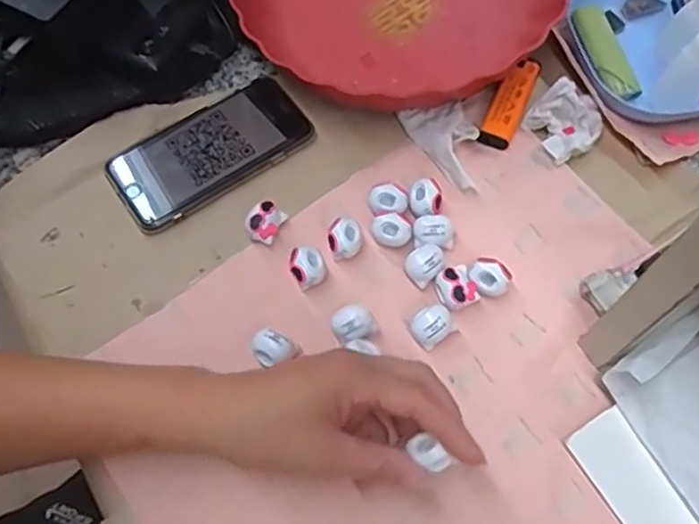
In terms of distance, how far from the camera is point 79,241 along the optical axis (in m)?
0.437

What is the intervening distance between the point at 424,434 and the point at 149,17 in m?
0.356

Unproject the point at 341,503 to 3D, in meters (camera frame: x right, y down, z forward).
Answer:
(-0.004, 0.139, 0.370)

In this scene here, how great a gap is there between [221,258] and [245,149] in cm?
8.3

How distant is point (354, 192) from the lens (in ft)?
1.462

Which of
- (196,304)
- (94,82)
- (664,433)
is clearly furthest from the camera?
(94,82)

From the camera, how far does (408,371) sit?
349mm

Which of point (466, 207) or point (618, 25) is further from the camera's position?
point (618, 25)

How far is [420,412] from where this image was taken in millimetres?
329

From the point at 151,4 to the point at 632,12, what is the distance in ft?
1.208

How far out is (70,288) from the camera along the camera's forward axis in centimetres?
42.3

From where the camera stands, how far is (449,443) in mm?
328

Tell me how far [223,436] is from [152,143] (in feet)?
0.742

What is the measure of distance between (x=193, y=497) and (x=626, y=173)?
1.172 feet

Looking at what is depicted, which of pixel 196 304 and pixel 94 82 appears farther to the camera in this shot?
pixel 94 82

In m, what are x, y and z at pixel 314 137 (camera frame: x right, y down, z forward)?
(-0.025, -0.088, 0.460)

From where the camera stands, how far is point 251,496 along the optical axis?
1.221ft

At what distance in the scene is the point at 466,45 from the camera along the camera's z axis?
1.603 feet

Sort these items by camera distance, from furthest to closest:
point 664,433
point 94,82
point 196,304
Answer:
point 94,82
point 196,304
point 664,433

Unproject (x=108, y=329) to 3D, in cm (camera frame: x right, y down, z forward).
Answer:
(-15.1, 4.2, 40.9)

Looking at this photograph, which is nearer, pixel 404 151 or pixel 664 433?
pixel 664 433

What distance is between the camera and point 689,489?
1.122 feet

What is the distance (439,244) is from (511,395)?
0.102 meters
